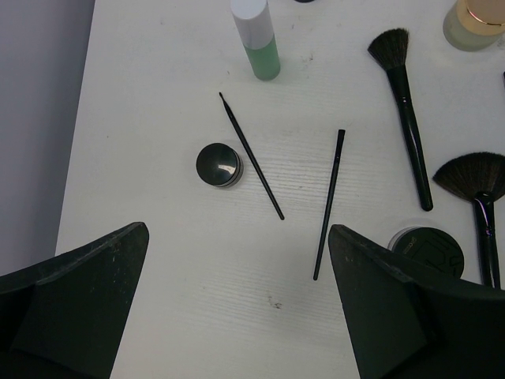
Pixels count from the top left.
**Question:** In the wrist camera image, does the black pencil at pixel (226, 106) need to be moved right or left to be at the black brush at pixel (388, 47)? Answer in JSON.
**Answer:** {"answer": "right"}

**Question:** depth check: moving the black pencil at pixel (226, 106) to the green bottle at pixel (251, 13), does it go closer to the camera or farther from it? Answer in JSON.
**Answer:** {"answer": "closer"}

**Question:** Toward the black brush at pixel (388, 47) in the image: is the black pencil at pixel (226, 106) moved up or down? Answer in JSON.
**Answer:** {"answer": "up"}

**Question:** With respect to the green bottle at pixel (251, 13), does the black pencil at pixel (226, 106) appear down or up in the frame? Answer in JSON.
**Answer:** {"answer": "down"}

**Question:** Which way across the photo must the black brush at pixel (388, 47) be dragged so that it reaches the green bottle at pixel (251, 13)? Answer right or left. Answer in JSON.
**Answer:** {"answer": "left"}

